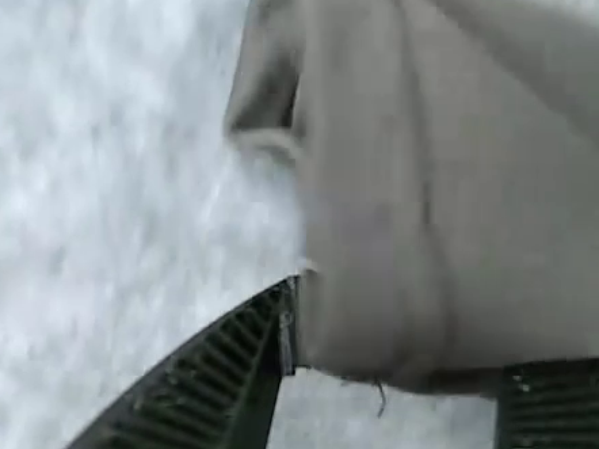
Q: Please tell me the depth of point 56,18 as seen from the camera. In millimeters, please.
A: 135 millimeters
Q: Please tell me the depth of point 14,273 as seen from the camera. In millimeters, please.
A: 149 millimeters
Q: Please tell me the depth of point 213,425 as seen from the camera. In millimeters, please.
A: 92 millimeters
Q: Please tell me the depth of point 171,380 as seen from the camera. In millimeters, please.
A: 99 millimeters
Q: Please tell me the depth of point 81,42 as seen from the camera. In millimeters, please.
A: 136 millimeters
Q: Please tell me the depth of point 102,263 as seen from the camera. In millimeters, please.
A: 148 millimeters
